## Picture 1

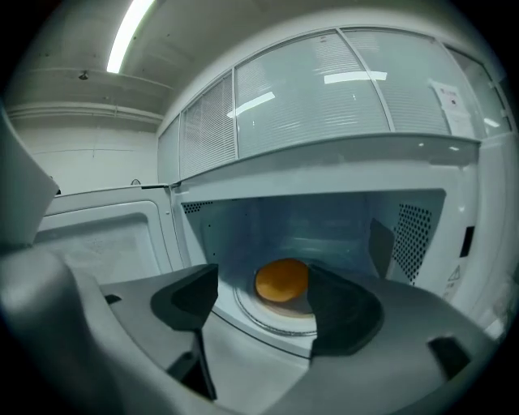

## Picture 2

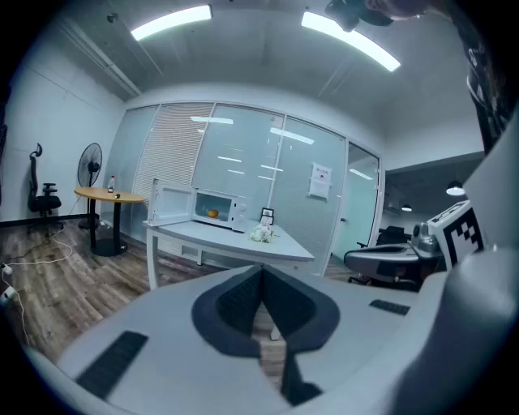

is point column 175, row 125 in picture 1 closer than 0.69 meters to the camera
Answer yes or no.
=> no
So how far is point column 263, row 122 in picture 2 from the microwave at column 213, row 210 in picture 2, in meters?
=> 1.43 meters
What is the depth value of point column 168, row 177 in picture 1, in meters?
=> 1.69 meters
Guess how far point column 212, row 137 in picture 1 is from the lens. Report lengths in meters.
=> 1.08 meters
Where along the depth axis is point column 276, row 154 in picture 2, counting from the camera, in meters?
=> 1.57 meters
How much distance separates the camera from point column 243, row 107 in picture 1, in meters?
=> 0.86 meters
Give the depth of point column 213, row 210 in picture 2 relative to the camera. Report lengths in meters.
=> 0.93 meters
